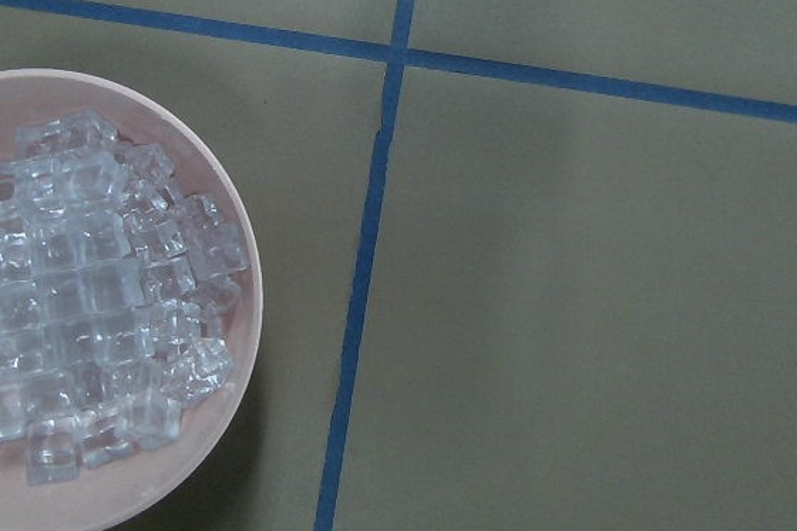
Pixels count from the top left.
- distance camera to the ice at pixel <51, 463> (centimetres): 31.8
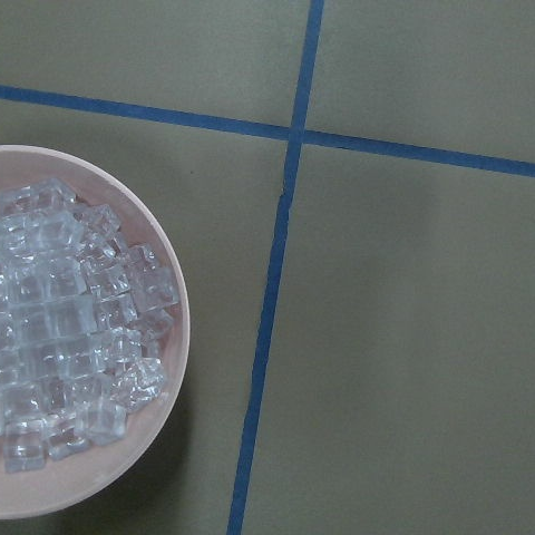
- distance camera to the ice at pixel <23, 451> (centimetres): 31.7
